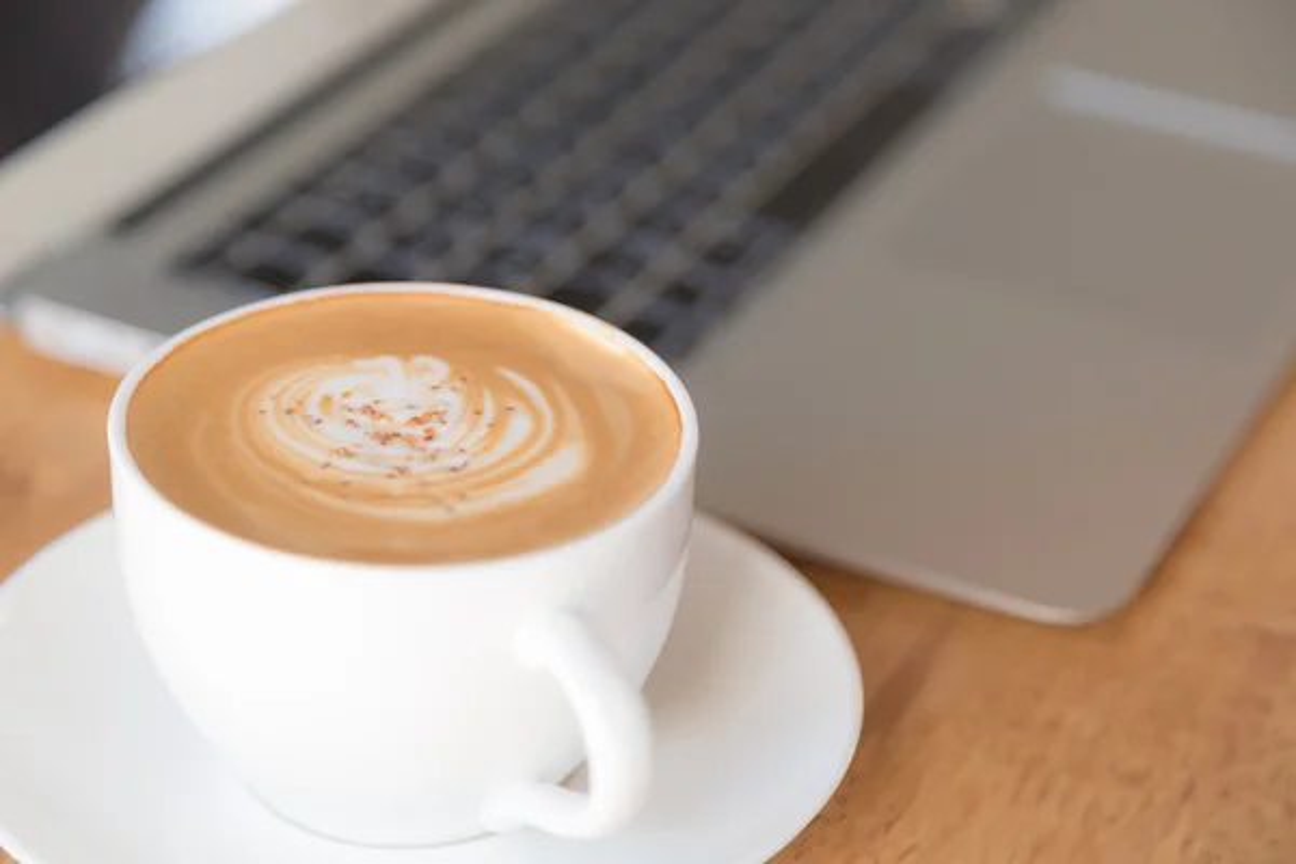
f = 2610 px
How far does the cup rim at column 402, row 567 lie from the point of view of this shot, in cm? approx. 42.5 cm
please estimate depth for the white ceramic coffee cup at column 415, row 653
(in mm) approx. 430 mm
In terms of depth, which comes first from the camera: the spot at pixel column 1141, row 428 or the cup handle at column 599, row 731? the cup handle at column 599, row 731
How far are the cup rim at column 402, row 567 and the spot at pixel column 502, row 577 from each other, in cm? approx. 1.6 cm
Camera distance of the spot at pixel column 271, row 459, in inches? approx. 18.0 in
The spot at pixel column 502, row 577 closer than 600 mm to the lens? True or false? true
